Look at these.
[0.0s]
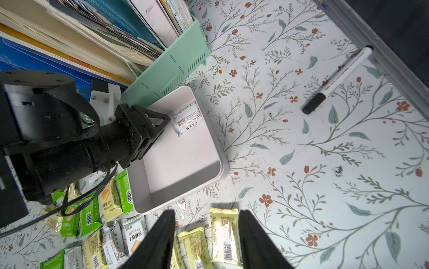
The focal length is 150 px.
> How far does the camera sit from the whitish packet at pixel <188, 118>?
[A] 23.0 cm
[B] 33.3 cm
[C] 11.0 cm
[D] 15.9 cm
[B]
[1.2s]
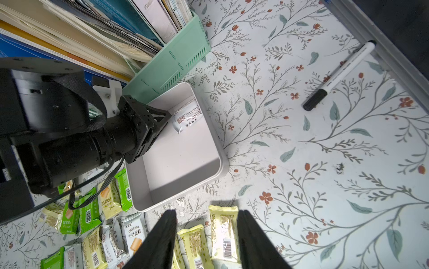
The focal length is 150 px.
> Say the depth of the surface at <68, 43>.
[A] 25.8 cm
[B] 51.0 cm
[A]
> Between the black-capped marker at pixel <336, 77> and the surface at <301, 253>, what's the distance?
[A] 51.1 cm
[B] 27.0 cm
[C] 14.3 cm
[B]
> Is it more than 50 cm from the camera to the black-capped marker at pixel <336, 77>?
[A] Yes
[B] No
[B]
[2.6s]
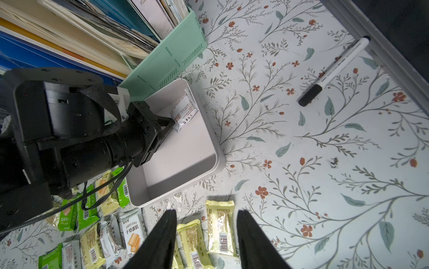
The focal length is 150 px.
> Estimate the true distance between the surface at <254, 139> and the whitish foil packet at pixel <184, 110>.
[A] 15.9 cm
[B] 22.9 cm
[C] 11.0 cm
[A]
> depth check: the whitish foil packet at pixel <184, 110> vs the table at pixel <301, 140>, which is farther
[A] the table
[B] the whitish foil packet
[B]
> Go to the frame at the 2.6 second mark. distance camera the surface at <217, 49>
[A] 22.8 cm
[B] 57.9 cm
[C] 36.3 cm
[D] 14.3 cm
[C]
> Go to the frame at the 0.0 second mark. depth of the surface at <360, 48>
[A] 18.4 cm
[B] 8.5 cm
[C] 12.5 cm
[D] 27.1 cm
[D]
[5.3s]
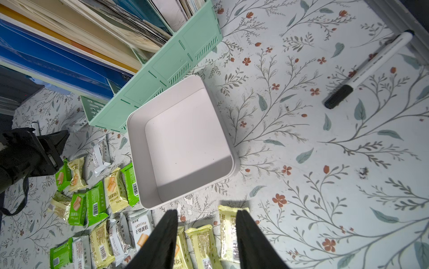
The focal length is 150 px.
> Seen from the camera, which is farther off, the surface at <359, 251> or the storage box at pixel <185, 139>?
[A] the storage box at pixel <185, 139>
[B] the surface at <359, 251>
[A]
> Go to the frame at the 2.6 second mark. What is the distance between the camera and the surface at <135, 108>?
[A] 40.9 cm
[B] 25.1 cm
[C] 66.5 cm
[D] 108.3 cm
[B]
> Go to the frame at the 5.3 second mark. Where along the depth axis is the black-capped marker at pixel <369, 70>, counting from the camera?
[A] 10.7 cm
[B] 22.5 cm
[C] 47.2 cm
[B]
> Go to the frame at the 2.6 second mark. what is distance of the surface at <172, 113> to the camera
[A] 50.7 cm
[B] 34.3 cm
[B]
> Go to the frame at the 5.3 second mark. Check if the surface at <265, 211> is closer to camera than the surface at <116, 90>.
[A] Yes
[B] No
[A]
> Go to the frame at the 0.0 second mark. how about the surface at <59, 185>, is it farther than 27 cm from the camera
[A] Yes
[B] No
[B]
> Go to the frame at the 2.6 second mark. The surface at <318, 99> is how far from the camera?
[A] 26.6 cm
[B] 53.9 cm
[A]
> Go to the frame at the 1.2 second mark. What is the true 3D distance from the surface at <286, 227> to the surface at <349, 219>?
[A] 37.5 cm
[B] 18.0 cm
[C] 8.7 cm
[C]
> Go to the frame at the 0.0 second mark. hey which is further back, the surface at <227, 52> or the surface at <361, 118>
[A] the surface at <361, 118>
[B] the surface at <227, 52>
[B]
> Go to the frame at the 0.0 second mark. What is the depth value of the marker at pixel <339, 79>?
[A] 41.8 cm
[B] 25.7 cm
[B]
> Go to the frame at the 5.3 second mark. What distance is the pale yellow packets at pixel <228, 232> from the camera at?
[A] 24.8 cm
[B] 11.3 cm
[A]
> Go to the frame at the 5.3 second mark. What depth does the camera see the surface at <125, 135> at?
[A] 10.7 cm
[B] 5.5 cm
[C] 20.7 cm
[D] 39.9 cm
[D]
